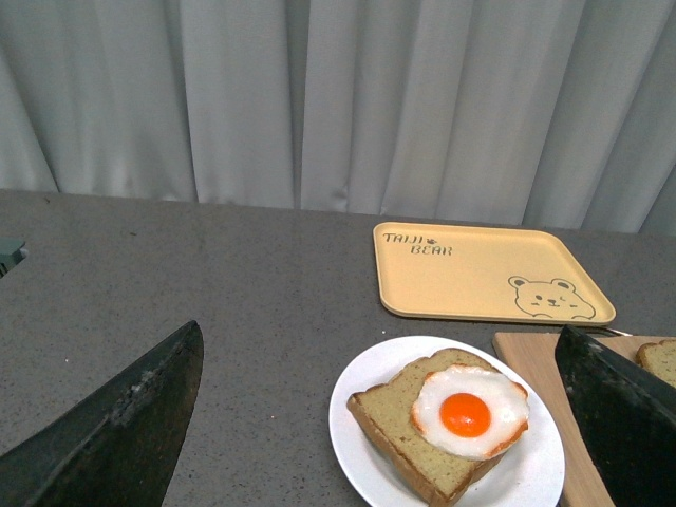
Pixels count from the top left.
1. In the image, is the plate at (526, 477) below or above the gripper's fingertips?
below
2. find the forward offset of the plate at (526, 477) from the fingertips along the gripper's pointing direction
4.9 in
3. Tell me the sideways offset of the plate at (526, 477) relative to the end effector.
5.6 in right
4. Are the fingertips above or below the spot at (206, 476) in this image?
above
